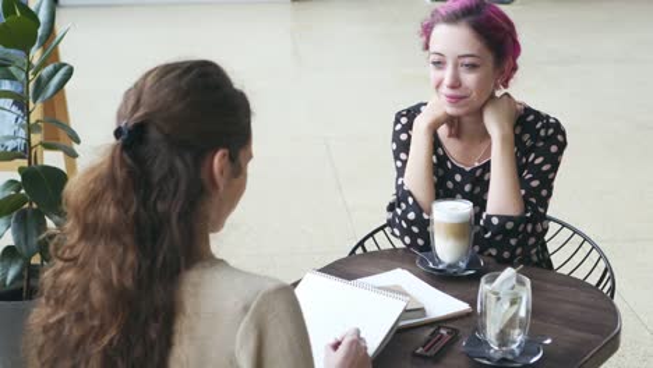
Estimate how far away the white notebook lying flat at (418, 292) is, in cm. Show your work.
Edges: (357, 279), (471, 311)
Actual span ~ 22.7 cm
Apparent span = sqrt((471 - 357)**2 + (311 - 279)**2) = 118 px
Focal length ~ 1040 px
Depth = focal length * actual span / apparent span = 1040 * 22.7 / 118 = 200.1 cm
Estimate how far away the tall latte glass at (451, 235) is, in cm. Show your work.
Edges: (451, 199), (451, 271)
Actual span ~ 14.4 cm
Apparent span = 271 - 199 = 72 px
Depth = focal length * actual span / apparent span = 1040 * 14.4 / 72 = 208.0 cm
